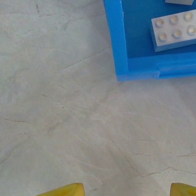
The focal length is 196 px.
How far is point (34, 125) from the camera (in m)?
0.236
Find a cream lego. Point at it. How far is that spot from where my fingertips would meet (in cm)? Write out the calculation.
Where the fingertips would meet: at (127, 193), depth ~ 9.3 cm
Cream lego: at (182, 28), depth ~ 21.2 cm
Forward = object depth - fingertip depth = 21.2 - 9.3 = 11.9 cm
Right of the fingertips ~ 6.1 cm
Down from the fingertips ~ -13.5 cm
Total distance = sqrt(forward**2 + right**2 + down**2) = sqrt(11.9**2 + 6.1**2 + (-13.5)**2) = 19.0 cm
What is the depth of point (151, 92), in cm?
23.5
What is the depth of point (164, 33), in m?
0.211
